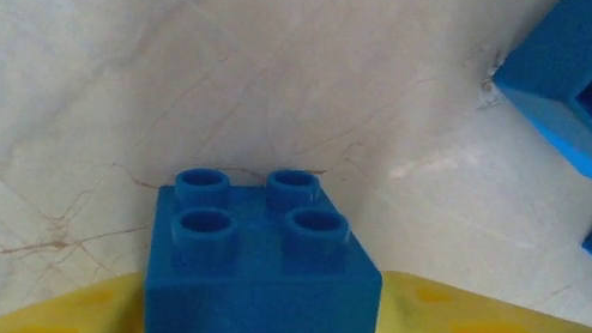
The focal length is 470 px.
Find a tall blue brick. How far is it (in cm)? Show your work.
Location: (264, 285)
Endpoints: (145, 287), (380, 287)
Apparent size = 380 - 145 = 235 px
Real size ~ 3.4 cm
Distance from the camera = focal length * real size / apparent size = 470 * 3.4 / 235 = 6.8 cm
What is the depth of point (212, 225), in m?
0.073
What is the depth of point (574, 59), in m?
0.074
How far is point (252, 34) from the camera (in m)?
0.083
